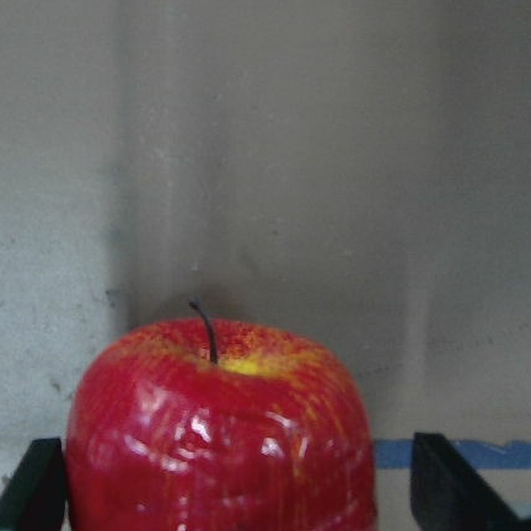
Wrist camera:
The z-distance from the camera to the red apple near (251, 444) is 12 centimeters.
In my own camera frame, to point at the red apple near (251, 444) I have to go up.
